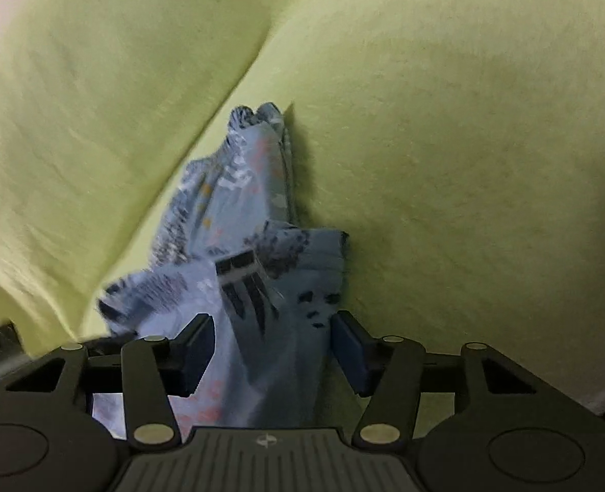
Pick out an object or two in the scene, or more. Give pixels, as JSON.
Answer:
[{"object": "shorts", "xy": [241, 217]}]

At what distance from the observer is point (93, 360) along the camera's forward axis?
0.083 metres

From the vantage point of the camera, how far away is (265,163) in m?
0.206

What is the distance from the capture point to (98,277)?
0.635m

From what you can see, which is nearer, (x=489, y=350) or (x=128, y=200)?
(x=489, y=350)

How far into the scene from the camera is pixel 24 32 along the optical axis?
422mm

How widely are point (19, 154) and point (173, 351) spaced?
60.7 cm

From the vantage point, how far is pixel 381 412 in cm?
6.6

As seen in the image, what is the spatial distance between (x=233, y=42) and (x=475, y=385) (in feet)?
1.873

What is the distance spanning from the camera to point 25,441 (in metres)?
0.044

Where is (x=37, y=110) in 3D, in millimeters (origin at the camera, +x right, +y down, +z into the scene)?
(-416, -216, 469)

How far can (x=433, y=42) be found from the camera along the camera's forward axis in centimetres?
22.4

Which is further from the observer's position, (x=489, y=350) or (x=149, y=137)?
(x=149, y=137)

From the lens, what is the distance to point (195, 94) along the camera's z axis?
531 millimetres

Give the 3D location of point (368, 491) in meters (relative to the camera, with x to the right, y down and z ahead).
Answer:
(0.010, 0.035, 0.045)

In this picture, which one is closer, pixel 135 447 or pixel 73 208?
pixel 135 447

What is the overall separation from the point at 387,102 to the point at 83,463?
0.242 m

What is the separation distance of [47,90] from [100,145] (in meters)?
0.133
